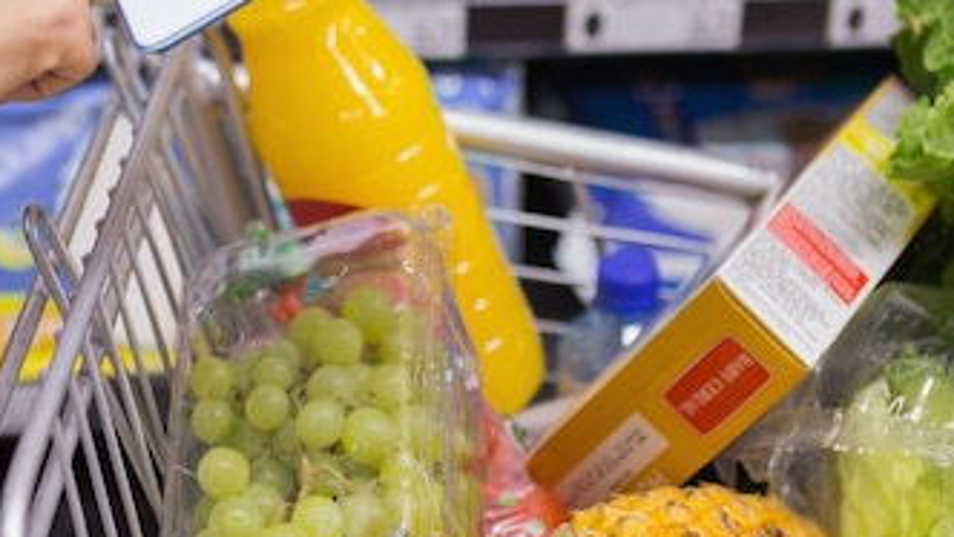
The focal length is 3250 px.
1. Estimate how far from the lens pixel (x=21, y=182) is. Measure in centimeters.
Approx. 196cm
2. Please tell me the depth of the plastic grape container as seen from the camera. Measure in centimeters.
Approx. 112cm
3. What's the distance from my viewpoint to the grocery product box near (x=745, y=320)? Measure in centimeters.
Approx. 121cm
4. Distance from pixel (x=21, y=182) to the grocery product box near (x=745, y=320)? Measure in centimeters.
Approx. 83cm
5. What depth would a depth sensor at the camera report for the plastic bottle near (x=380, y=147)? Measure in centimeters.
Approx. 138cm
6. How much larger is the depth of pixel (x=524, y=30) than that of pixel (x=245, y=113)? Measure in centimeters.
Approx. 52cm
